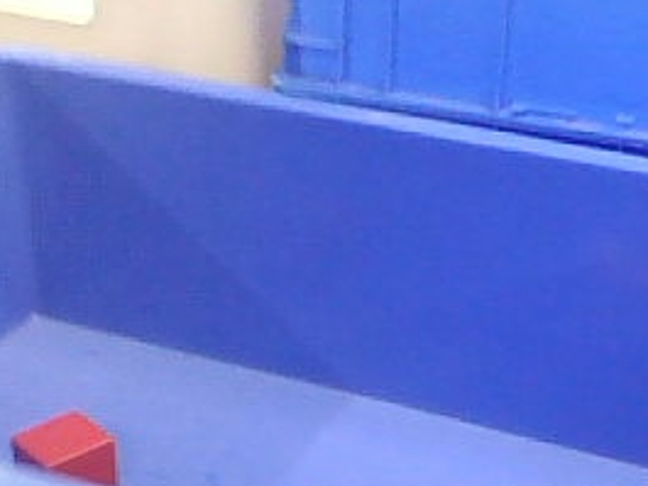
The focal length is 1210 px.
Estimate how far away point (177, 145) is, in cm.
67.2
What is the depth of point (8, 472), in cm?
33.9
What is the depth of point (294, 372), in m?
0.701
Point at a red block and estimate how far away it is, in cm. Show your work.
Pixel: (64, 443)
Opposite edges: (23, 430), (115, 455)
Span in pixels = sqrt((115 - 23)**2 + (455 - 430)**2) = 95 px
Actual span ~ 4.5 cm
Depth = focal length * actual span / span in pixels = 1210 * 4.5 / 95 = 57.3 cm
